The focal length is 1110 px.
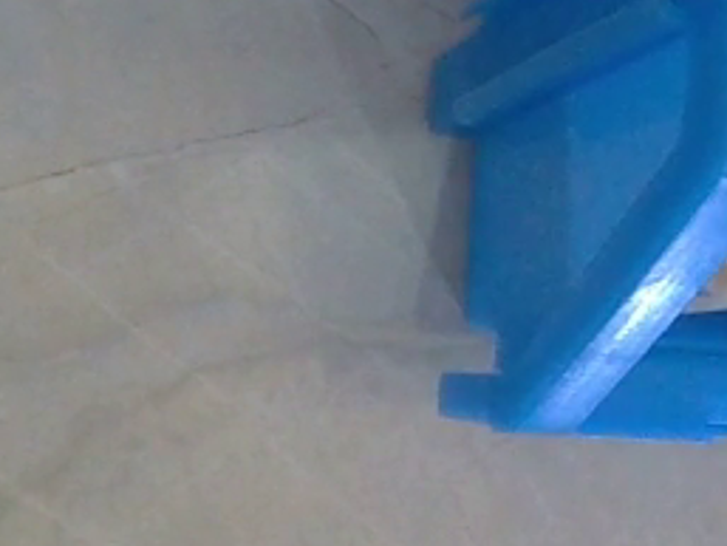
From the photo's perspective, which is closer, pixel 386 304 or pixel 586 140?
pixel 586 140

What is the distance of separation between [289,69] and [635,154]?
95mm

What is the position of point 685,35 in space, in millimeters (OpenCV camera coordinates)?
(41, -30, 143)

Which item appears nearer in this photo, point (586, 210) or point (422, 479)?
point (586, 210)

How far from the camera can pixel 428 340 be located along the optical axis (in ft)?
0.781

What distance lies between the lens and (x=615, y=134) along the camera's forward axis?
16.5 cm

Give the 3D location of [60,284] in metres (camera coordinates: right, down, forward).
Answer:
(-0.058, 0.002, 0.217)

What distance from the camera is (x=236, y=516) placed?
0.733ft

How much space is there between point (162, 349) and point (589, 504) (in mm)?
102

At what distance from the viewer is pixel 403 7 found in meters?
0.240

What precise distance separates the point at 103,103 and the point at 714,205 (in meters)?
0.128

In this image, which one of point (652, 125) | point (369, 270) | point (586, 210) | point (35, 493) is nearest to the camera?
point (652, 125)

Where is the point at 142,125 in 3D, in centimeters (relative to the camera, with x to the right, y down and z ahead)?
(-4.3, -2.8, 22.3)

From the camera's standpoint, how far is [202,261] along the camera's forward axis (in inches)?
8.85

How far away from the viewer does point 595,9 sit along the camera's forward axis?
0.559 ft

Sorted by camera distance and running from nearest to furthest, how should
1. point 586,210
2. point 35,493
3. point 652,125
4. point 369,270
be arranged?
point 652,125 → point 586,210 → point 35,493 → point 369,270

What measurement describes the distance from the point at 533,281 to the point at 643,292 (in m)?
0.046

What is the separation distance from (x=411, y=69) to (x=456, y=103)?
20mm

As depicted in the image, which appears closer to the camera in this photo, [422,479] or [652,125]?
[652,125]

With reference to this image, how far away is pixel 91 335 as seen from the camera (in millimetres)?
218

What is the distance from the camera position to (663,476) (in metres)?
0.253

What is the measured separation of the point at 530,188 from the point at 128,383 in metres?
0.086

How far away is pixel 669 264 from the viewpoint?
0.482ft
